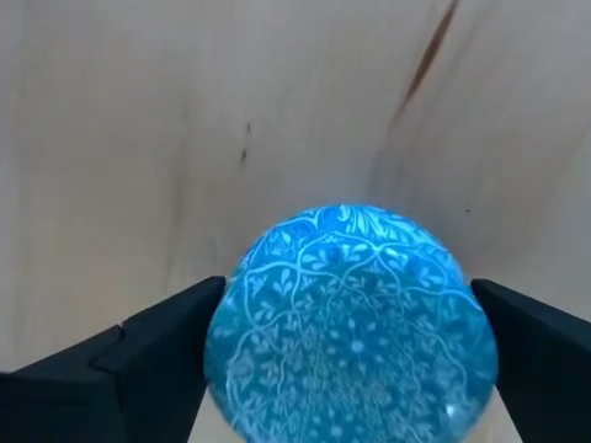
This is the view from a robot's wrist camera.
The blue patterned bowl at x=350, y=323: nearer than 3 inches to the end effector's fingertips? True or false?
True.
